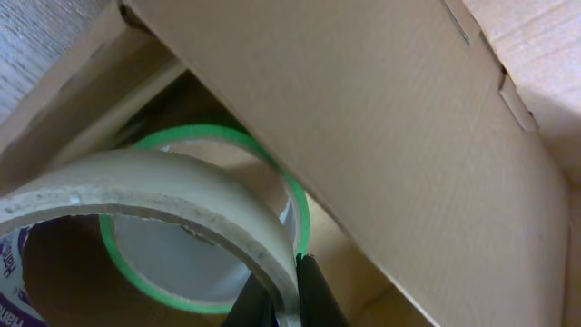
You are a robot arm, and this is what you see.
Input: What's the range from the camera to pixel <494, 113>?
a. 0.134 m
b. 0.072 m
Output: a. 0.134 m
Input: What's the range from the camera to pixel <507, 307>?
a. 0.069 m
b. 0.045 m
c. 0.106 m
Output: c. 0.106 m
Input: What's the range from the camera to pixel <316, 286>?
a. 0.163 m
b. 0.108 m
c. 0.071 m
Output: c. 0.071 m
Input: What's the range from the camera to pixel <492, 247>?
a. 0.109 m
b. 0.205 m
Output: a. 0.109 m
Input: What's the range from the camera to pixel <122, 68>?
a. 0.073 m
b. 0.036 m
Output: a. 0.073 m
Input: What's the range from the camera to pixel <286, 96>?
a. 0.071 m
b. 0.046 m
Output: a. 0.071 m
